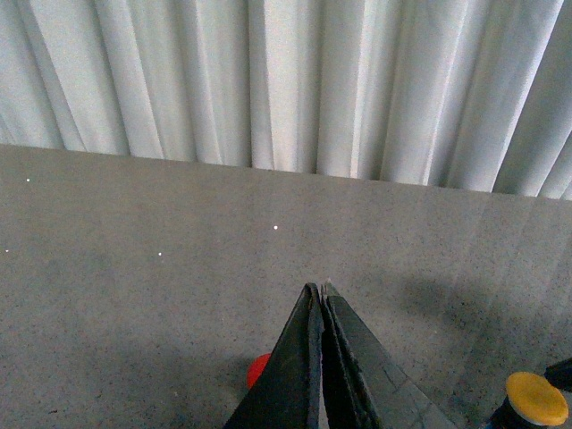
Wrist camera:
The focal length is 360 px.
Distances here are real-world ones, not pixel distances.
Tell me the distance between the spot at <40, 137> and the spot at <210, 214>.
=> 486 mm
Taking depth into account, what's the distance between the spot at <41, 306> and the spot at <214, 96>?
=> 438 mm
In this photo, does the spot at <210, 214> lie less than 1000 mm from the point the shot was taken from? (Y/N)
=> Y
